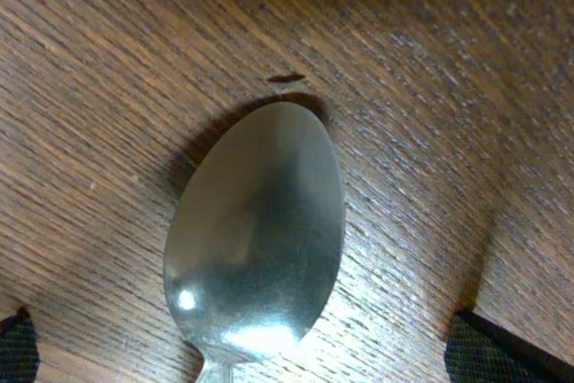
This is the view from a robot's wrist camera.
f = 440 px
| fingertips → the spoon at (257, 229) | 4.0 cm |
